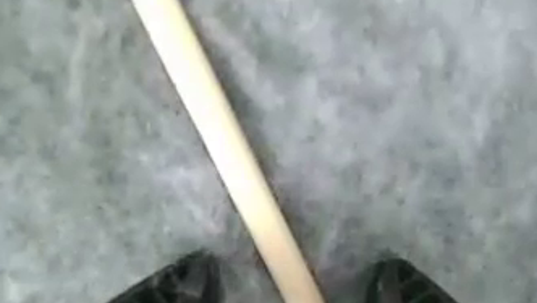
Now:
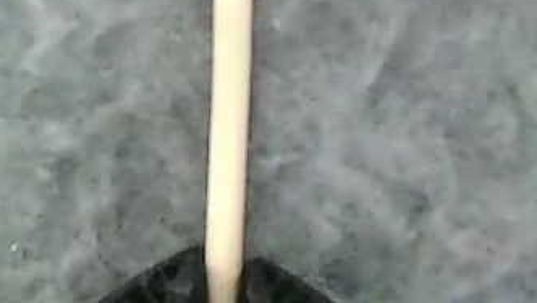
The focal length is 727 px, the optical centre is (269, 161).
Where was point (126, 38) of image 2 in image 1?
out of view
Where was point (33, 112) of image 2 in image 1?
out of view
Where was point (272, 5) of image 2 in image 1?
out of view
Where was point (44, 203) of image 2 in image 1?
out of view
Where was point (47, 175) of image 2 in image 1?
out of view
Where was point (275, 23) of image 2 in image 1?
out of view
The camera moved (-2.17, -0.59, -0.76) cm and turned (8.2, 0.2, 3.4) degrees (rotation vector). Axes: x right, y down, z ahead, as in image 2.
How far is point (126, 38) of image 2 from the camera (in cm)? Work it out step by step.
Match in image 1: out of view, so can't triangulate
Estimated depth: about 10.9 cm
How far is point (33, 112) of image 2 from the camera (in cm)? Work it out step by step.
Match in image 1: out of view, so can't triangulate
Estimated depth: about 11.0 cm
